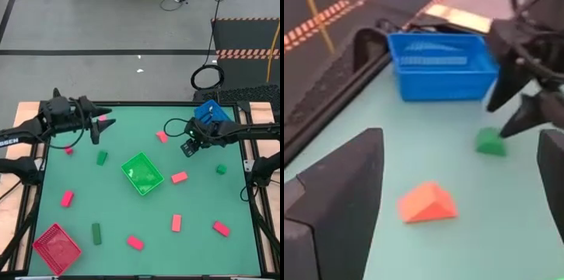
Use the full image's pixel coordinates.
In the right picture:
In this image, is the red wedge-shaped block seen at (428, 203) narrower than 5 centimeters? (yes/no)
Yes.
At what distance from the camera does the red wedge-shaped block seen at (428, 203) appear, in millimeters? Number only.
394
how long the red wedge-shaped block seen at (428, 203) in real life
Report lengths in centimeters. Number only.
5.8
